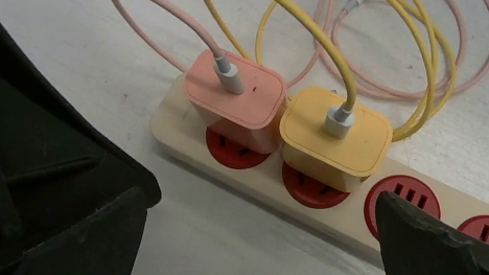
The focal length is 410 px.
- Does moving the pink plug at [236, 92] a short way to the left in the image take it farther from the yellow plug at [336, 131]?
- Yes
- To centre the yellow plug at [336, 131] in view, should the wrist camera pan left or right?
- Right
